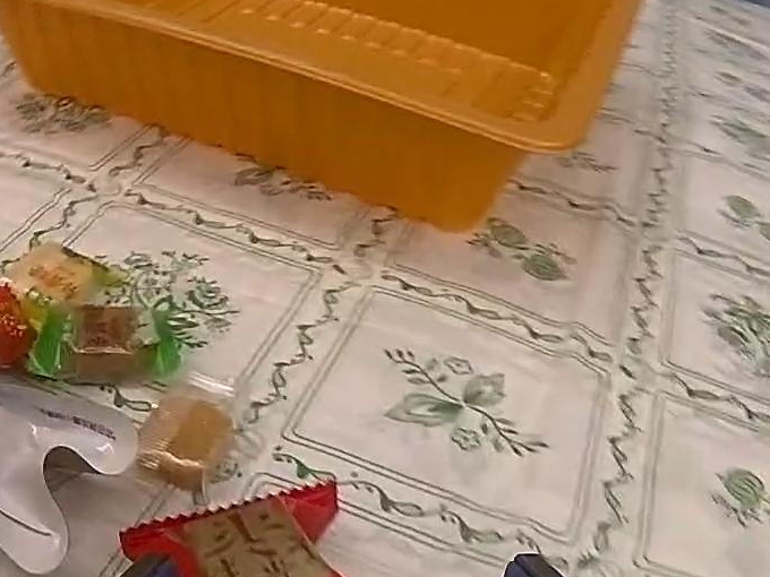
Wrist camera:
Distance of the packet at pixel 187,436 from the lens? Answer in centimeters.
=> 20.9
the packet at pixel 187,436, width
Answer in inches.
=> 0.9
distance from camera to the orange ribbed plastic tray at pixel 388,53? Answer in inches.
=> 15.9
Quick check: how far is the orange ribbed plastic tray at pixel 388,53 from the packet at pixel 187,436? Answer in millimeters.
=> 268
